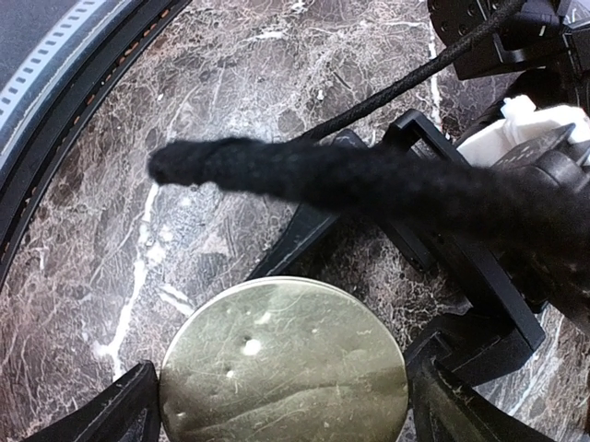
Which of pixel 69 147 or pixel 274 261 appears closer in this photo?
pixel 274 261

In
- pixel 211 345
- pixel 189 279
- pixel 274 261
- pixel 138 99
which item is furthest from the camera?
pixel 138 99

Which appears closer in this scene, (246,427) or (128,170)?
(246,427)

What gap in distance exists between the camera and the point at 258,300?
3.75 inches

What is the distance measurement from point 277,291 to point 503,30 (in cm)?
15.2

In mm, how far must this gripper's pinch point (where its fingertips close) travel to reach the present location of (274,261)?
47

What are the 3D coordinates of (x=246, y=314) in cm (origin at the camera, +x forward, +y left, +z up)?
(9.4, 1.2, -2.9)

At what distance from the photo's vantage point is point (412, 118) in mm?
111

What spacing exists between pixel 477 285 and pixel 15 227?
0.880 ft

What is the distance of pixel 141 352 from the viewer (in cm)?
14.9

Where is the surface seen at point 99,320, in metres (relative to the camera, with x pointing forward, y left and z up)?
(0.152, 0.106, -0.056)

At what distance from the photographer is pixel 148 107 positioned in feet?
0.605

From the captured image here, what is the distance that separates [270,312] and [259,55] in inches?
6.90

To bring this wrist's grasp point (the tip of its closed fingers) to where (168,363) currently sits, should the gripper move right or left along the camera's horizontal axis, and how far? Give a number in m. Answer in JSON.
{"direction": "left", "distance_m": 0.038}

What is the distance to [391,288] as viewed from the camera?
0.533ft

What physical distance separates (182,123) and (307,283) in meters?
0.136

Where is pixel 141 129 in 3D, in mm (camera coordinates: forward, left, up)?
(180, 92, 58)

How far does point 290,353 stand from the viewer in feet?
0.300

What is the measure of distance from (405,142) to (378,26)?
15.5cm

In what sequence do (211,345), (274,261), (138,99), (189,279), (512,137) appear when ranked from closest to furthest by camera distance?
(512,137), (211,345), (274,261), (189,279), (138,99)

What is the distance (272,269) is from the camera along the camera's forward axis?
0.123 metres

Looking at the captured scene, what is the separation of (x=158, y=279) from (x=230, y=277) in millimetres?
40

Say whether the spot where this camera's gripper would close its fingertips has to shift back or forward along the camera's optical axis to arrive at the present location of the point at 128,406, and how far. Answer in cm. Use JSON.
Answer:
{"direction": "back", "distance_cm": 2.5}

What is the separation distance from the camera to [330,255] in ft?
0.544

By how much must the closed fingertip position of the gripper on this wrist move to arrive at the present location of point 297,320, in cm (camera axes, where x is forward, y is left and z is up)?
(0.0, -0.3, 2.1)

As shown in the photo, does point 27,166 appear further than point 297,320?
Yes

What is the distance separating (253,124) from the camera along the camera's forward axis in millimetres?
183
